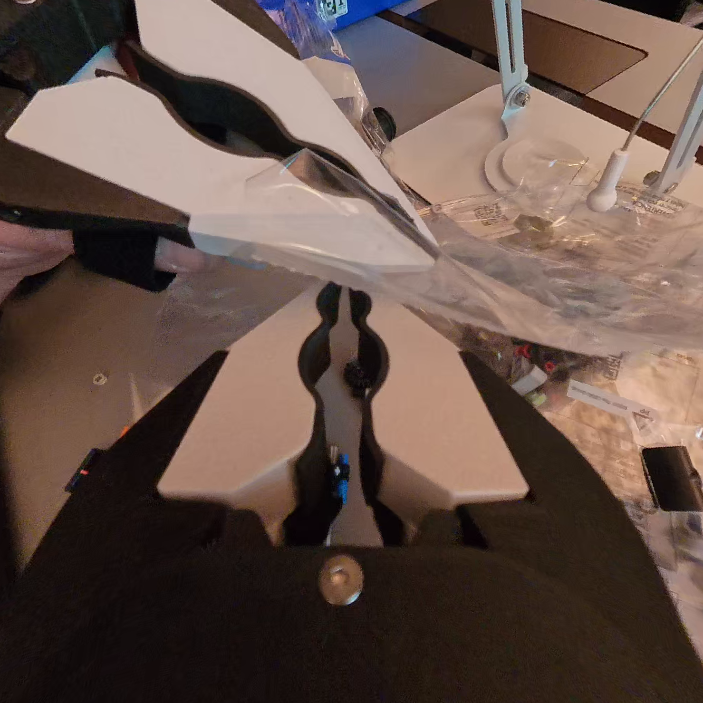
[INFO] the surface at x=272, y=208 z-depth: 3 inches.
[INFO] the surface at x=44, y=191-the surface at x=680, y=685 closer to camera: The surface at x=680, y=685.
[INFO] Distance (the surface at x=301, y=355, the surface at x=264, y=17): 4 inches.
